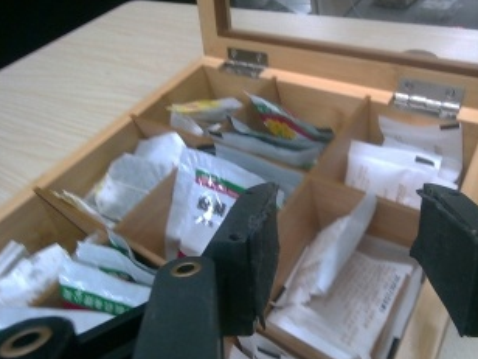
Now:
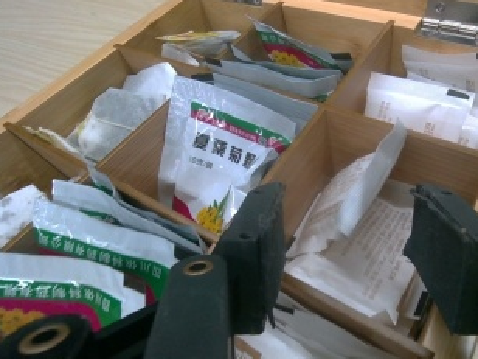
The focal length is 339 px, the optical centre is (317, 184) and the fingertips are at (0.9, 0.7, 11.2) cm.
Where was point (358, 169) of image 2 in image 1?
[338, 229]
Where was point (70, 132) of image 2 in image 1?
[88, 192]
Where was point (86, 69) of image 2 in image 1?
[104, 137]
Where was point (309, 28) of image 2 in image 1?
[299, 99]
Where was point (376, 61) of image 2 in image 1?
[356, 130]
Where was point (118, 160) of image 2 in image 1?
[132, 221]
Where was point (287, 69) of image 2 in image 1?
[278, 141]
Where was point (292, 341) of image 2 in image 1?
out of view
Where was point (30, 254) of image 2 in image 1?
[55, 308]
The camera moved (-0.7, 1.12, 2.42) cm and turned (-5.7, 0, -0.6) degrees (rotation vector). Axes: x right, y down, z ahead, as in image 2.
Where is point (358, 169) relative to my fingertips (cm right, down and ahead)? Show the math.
Match in image 1: (338, 229)
Lens distortion: small
Without the rotation = (338, 229) rotated by (5.7, 0, 0.6) degrees = (338, 195)
Disparity in y = 195 - 169 = 26 px
Pixels from centre = 195 - 184 = 11 px
Depth = (focal length × move down - pixels from centre × move ahead) / disparity = (339 × 1.12 - 11 × 2.42) / 26 = (379.68 - 26.62) / 26 = 353.06 / 26 = 13.6 cm
Right of the camera = (x - centre x) × depth / focal length = (358 - 317) × 13.6 / 339 = 1.6 cm
Down from the camera = (y - centre y) × depth / focal length = (169 - 184) × 13.6 / 339 = -0.6 cm
Offset = (right, down, depth) - fingertips = (1.6, -0.6, 13.6) - (0.9, 0.7, 11.2) = (0.7, -1.3, 2.4) cm
Between the fingers? no
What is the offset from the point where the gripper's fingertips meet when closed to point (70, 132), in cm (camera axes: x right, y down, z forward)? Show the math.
Match in image 1: (88, 192)
Lens distortion: small
Without the rotation = (88, 192) rotated by (5.7, 0, 0.6) degrees = (87, 156)
Disparity in y = 156 - 132 = 24 px
Pixels from centre = 156 - 184 = -28 px
Depth = (focal length × move down - pixels from centre × move ahead) / disparity = (339 × 1.12 - (-28) × 2.42) / 24 = (379.68 - (-67.76)) / 24 = 447.44 / 24 = 18.6 cm
Right of the camera ≈ -13.7 cm
Down from the camera ≈ -2.9 cm
Offset = (right, down, depth) - fingertips = (-13.7, -2.9, 18.6) - (0.9, 0.7, 11.2) = (-14.6, -3.6, 7.4) cm
Between the fingers? no
